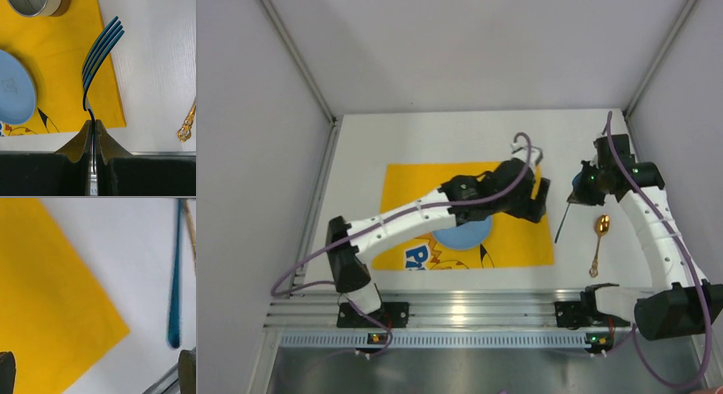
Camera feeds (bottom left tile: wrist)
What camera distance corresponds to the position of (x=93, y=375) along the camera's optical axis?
0.391m

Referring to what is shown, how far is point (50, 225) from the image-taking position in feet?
1.246

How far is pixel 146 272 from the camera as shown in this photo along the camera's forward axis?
41.7 cm

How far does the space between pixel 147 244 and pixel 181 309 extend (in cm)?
9.2

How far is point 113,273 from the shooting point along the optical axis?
40.4 centimetres

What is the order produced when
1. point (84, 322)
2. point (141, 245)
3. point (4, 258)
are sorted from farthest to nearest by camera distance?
point (141, 245) > point (84, 322) > point (4, 258)

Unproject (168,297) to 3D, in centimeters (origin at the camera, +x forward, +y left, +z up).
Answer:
(42.5, -8.7, -0.3)

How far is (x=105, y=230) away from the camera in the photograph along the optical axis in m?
0.403

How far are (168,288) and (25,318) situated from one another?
0.178 m

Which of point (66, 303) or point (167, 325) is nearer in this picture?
point (66, 303)

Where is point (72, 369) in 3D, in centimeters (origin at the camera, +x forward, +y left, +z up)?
(38.1, 2.9, -8.3)

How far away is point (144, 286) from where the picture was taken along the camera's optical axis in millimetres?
416

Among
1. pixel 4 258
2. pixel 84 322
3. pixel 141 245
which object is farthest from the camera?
pixel 141 245

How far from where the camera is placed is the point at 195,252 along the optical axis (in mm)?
440

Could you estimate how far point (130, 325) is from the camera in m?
0.408

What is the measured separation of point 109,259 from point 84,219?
53 mm

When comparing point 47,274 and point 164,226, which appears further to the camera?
point 164,226

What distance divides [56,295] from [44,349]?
61 millimetres

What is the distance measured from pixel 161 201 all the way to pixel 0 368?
0.353 m

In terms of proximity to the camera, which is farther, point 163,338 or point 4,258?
point 163,338

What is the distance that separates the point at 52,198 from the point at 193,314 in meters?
0.222

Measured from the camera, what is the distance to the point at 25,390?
0.363 metres

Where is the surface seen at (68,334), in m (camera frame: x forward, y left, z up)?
(0.381, 0.033, -0.043)
